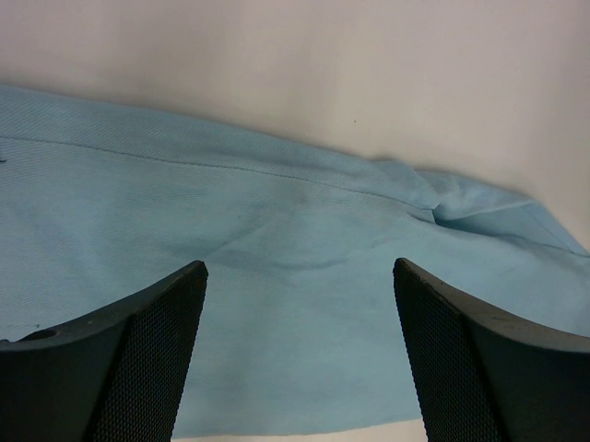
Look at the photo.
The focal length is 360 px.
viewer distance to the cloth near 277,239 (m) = 0.28
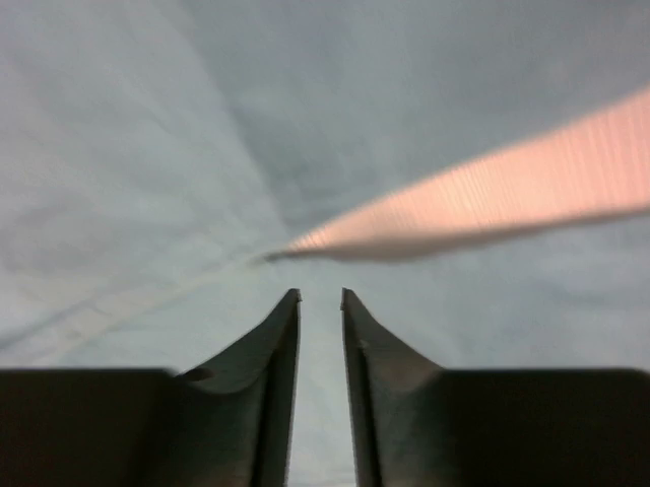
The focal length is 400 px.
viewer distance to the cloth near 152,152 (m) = 0.26
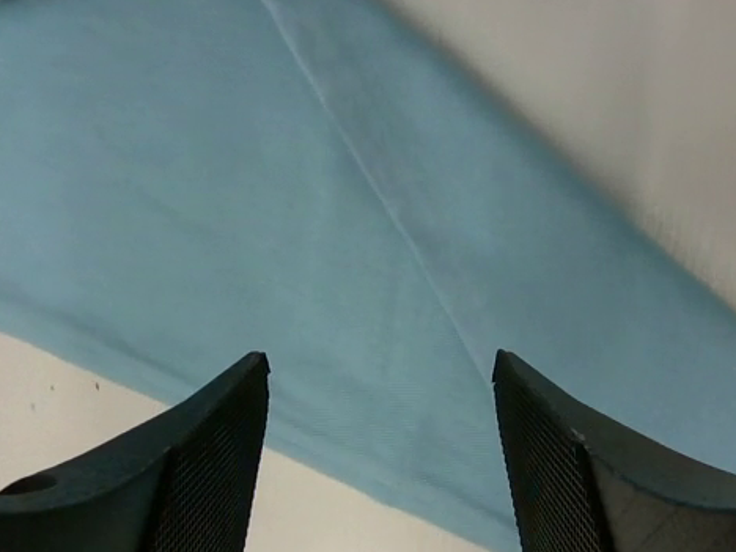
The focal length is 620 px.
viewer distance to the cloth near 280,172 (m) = 0.26
